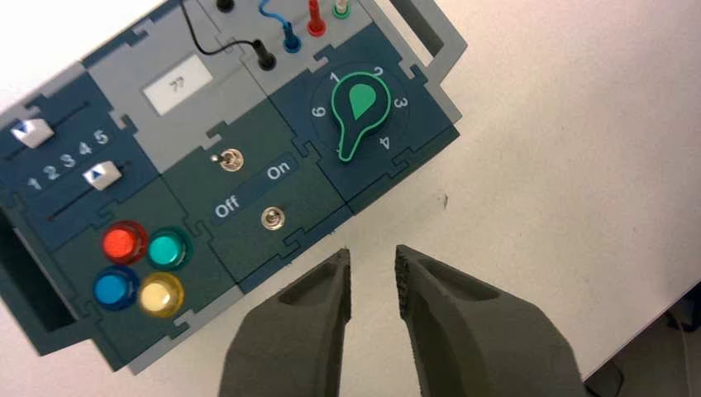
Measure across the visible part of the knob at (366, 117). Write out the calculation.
Actual size ≈ 3.6 cm
Endpoints: (335, 117), (387, 117)
Size in pixels = 387 - 335 = 52 px
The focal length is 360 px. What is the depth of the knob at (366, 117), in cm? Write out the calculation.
Distance from the camera = focal length · actual size / size in pixels = 360 · 3.6 / 52 = 24.9 cm
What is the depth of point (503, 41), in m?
0.36
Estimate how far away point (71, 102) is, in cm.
26.7
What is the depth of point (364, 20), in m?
0.27
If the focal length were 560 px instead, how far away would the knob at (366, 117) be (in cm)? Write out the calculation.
Distance from the camera = focal length · actual size / size in pixels = 560 · 3.6 / 52 = 38.8 cm
